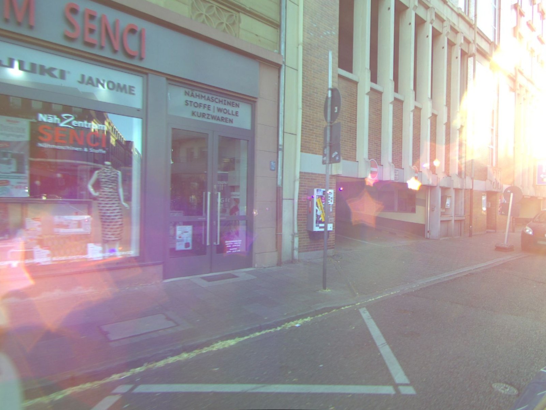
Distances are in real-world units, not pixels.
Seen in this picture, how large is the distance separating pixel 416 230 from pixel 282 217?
8659 mm

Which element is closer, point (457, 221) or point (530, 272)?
point (530, 272)

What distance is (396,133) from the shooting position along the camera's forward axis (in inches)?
449

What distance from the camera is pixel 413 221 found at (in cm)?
1430

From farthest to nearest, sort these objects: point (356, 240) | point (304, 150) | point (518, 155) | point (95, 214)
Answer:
point (518, 155) → point (356, 240) → point (304, 150) → point (95, 214)

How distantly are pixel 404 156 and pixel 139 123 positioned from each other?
8.86m

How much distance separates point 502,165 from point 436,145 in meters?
6.60

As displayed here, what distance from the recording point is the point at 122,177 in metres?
7.07

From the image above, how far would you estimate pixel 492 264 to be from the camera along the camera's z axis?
901 centimetres

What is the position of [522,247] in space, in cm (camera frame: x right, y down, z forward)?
(922, 149, 1235)

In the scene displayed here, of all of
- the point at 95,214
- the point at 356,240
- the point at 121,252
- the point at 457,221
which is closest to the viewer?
the point at 95,214

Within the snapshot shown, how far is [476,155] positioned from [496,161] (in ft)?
11.4

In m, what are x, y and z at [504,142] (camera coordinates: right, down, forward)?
(12.45, -3.21, 17.93)

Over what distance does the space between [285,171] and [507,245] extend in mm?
8892

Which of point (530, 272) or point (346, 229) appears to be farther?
point (346, 229)

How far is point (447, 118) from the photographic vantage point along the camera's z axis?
1306 cm

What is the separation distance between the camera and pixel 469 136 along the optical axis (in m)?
14.9

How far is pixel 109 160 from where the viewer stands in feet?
20.1

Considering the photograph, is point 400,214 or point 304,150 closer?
point 304,150

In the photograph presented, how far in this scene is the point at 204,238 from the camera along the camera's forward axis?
6829 mm

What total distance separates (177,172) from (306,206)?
5130mm

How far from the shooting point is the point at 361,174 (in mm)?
9881

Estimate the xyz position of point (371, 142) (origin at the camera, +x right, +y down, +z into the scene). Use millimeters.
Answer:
(3046, -1852, 10425)
